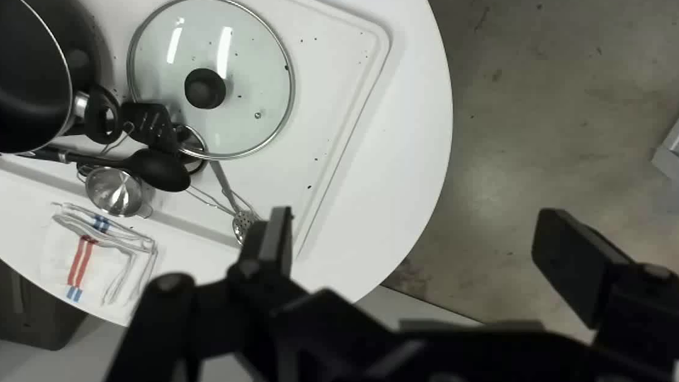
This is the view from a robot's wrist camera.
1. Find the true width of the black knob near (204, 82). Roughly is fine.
6 centimetres
